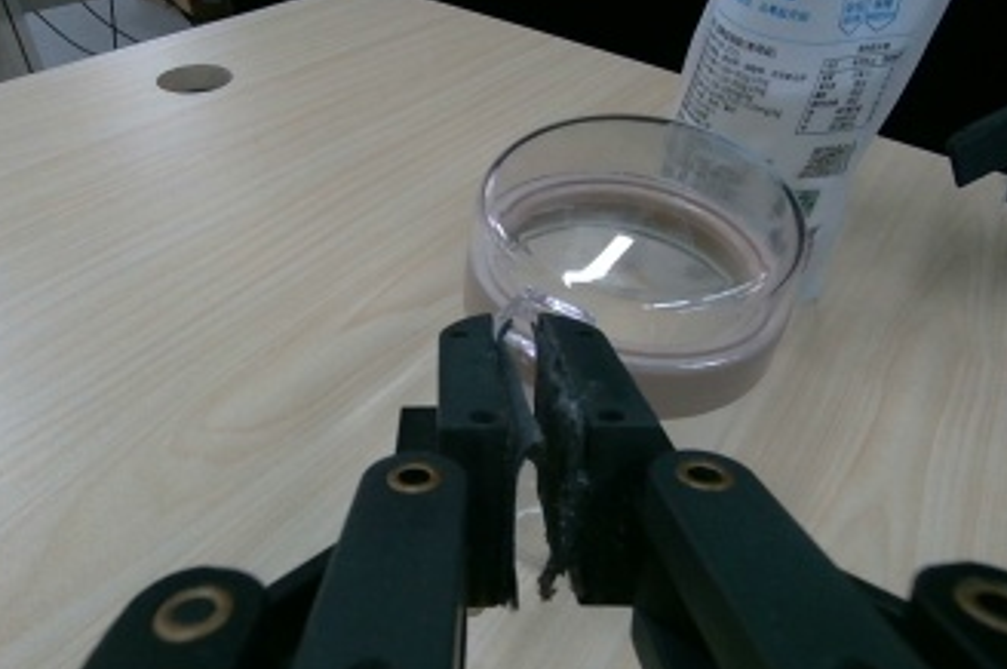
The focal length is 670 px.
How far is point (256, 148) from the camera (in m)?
0.379
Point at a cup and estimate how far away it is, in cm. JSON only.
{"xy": [643, 231], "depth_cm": 18.2}
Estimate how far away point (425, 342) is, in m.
0.270
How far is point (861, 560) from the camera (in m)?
0.210
